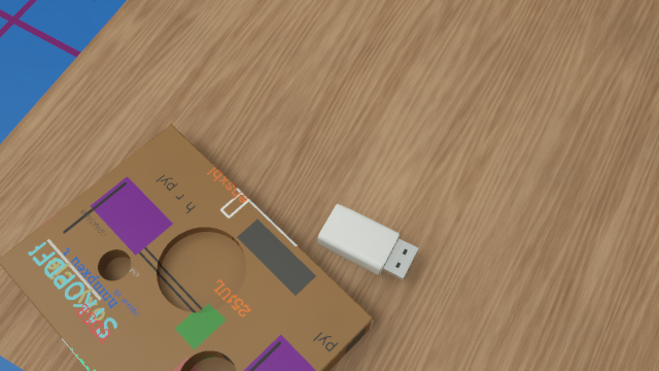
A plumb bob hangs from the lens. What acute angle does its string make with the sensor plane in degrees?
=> 65°.
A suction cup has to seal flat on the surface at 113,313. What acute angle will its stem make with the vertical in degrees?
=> 0°.
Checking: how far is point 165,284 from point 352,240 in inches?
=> 3 inches.
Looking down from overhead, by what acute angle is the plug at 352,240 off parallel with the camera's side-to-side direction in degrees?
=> 28°.
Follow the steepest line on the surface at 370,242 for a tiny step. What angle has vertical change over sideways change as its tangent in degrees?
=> 0°.
